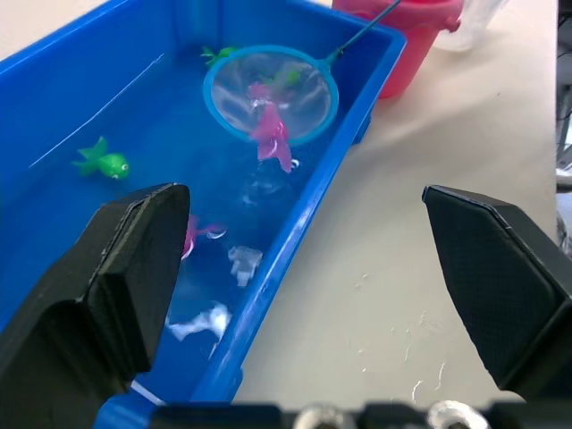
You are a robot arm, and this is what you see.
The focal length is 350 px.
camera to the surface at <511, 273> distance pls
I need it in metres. Around 0.064 m
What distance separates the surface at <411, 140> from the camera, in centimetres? Around 30.8 cm
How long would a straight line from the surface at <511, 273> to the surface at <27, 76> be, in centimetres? Around 24.5 cm
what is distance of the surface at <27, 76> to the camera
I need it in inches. Around 7.7 in
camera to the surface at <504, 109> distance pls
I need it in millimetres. Around 349 mm
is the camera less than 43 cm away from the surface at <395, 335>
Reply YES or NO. YES
